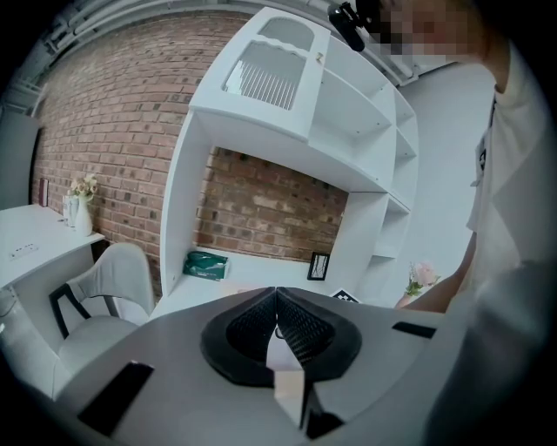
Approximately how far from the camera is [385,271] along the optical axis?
57.8cm

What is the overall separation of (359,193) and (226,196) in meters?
0.637

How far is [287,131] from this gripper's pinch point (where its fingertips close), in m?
0.323

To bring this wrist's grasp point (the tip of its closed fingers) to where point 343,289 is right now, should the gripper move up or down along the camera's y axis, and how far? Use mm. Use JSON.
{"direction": "down", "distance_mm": 105}

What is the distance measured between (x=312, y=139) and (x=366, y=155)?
0.916 feet

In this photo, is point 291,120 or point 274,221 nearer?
point 291,120

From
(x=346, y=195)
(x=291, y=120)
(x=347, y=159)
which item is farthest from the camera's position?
(x=346, y=195)

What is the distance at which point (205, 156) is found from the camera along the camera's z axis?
416 millimetres

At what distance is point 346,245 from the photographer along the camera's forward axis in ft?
1.972

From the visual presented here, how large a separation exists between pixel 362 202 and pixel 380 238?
1.000 feet

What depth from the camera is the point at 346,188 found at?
1.965 feet

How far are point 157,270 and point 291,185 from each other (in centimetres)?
83.7

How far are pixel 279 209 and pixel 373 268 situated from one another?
65.6 cm

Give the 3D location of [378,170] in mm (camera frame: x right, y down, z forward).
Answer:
(450, -234, 470)

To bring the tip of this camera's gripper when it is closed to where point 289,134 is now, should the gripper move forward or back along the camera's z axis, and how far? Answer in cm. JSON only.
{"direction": "forward", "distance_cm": 17.6}

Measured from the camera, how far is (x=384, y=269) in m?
0.591

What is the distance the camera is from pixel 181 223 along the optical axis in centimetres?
35.3

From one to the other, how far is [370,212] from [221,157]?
2.315ft

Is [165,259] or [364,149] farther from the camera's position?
[364,149]

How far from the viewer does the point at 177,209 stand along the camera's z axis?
306 mm

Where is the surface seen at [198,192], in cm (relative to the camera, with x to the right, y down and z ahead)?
(-29.5, -12.0, 45.5)

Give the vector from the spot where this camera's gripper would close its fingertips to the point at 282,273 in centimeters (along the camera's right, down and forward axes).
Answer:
(2.4, 19.3, 51.7)

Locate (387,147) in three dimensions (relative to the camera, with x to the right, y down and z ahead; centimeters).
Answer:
(48.8, -33.1, 42.3)

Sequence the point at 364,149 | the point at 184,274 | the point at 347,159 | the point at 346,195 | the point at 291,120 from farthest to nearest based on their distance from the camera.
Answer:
the point at 346,195, the point at 347,159, the point at 364,149, the point at 184,274, the point at 291,120

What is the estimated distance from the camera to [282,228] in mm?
677

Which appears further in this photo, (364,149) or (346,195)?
(346,195)

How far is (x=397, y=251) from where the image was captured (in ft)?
1.801
